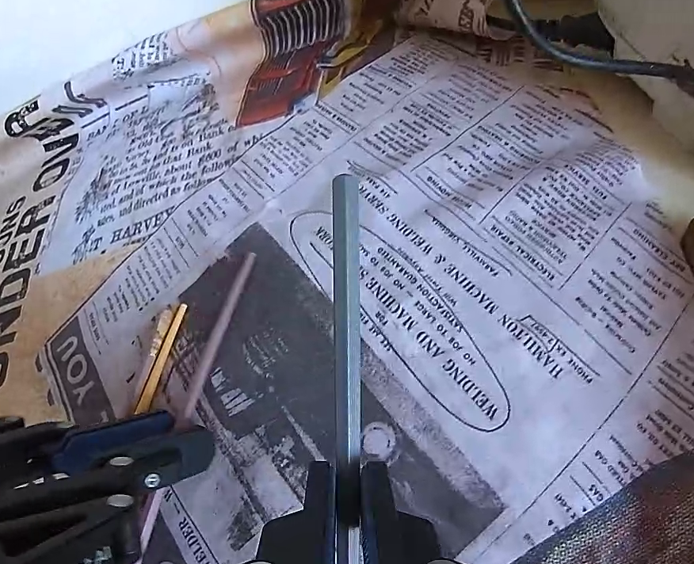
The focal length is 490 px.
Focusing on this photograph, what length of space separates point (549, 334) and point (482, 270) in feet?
0.127

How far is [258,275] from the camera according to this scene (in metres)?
0.220

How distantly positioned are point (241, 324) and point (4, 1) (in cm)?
32.1

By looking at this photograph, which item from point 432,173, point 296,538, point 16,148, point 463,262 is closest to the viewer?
point 296,538

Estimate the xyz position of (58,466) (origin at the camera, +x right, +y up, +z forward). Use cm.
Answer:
(-10.1, -6.1, 14.0)

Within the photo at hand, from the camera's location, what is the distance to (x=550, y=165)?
0.694ft

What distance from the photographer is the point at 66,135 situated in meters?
0.360

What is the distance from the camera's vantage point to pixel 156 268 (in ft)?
0.809

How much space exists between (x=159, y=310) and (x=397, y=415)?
0.128 metres

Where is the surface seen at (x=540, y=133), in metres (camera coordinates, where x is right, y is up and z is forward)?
(0.097, 0.078, 0.227)

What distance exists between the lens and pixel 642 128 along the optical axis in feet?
0.695

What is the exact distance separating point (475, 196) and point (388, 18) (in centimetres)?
17.9

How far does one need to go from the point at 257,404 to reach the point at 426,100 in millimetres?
184

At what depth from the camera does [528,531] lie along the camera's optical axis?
0.139 m

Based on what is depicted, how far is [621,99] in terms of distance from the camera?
22.6 centimetres

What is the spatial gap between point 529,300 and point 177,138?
0.802 ft

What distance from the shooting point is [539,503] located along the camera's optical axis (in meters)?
0.142

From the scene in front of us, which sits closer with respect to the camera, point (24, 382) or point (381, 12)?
point (24, 382)

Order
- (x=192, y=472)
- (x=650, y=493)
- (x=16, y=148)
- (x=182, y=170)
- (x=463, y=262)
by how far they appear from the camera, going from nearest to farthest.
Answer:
1. (x=650, y=493)
2. (x=192, y=472)
3. (x=463, y=262)
4. (x=182, y=170)
5. (x=16, y=148)

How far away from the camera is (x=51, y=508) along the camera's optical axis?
0.339ft

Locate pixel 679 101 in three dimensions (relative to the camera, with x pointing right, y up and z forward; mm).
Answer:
(153, 91, 179)

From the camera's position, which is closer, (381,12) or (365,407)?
(365,407)
